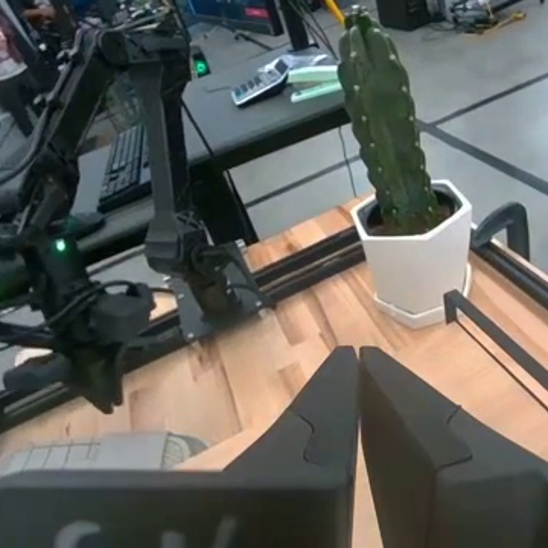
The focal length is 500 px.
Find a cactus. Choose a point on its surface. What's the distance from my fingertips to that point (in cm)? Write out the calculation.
Where the fingertips would meet: at (365, 361), depth ≈ 10.9 cm
Cactus: at (372, 73), depth ≈ 47.6 cm
Ahead = object depth - fingertip depth = 47.6 - 10.9 = 36.7 cm
Right of the fingertips ≈ 4.2 cm
Down from the fingertips ≈ -21.4 cm
Distance = √(ahead² + right² + down²) = √(36.7² + 4.2² + (-21.4)²) = 42.7 cm
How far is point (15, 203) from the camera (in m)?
0.459
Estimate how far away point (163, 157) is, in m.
0.615
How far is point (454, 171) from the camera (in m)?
2.636
